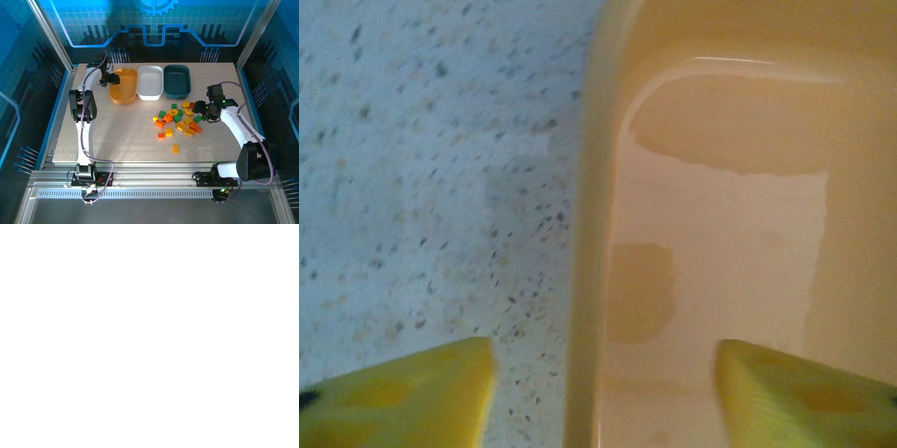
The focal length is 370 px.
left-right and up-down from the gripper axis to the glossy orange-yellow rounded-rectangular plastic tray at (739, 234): Right: 51 mm; up: 7 mm.
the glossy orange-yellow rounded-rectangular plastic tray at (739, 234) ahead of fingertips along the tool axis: 53 mm.
